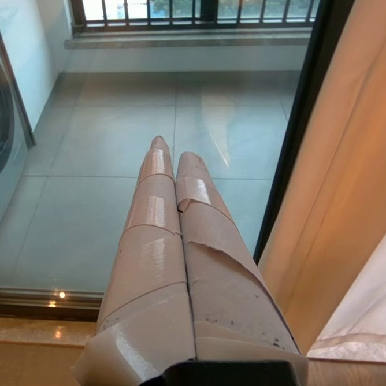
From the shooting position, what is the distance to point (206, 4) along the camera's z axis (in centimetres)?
52.0

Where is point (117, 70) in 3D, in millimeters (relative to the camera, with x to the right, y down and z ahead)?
(-125, -203, 620)

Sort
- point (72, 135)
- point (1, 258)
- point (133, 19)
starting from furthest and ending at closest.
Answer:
point (1, 258), point (72, 135), point (133, 19)

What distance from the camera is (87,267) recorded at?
3.383ft

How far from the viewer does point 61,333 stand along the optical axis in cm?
115.1

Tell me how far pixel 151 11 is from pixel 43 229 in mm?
625

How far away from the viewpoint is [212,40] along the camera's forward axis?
55.8cm

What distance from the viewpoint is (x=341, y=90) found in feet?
1.901

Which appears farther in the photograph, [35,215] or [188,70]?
[35,215]

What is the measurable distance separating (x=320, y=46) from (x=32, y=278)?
0.972 metres

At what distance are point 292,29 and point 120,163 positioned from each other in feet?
1.310

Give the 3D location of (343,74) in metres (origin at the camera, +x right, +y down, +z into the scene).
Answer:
(0.209, -0.166, 0.564)

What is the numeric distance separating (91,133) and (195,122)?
20.6 cm

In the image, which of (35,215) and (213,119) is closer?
(213,119)

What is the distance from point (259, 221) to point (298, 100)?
1.029 feet

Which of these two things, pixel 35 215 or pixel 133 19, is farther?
pixel 35 215

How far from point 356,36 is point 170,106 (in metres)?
0.288

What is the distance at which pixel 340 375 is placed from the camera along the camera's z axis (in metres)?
1.160

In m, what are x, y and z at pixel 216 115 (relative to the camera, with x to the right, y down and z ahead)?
(0.039, -0.129, 0.652)

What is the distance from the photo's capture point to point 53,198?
2.784ft

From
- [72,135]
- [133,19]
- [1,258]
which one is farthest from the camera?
[1,258]

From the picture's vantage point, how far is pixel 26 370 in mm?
1077

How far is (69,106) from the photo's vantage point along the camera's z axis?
0.693 metres
